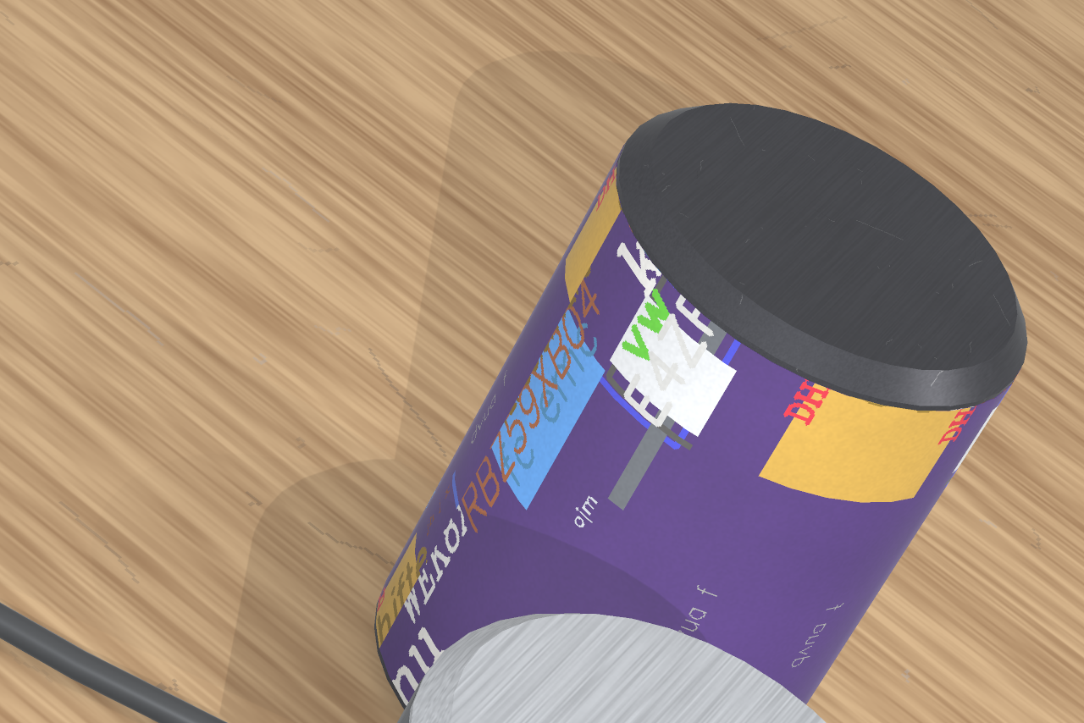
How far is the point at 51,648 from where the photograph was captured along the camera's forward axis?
650 mm

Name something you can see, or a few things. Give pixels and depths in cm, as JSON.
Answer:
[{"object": "can", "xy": [720, 402], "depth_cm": 62.2}]

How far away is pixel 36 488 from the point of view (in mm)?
687

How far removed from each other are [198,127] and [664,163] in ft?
0.596

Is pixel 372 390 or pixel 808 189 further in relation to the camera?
pixel 372 390

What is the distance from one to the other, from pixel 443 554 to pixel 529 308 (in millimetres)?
135

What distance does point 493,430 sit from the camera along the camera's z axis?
25.98 inches

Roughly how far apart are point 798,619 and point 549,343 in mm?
61

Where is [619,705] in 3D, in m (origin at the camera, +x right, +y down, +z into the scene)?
(0.010, 0.045, 0.525)

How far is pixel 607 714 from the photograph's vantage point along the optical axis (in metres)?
0.522

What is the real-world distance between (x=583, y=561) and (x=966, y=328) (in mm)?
73

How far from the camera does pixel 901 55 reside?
94.8 centimetres

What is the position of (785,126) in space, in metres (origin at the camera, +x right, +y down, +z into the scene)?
(0.041, -0.039, 0.664)

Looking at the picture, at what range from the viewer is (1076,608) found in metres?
0.797

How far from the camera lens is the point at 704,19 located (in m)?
0.920

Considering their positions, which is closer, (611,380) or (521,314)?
(611,380)

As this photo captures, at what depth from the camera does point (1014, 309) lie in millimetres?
649

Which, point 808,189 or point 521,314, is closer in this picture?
point 808,189
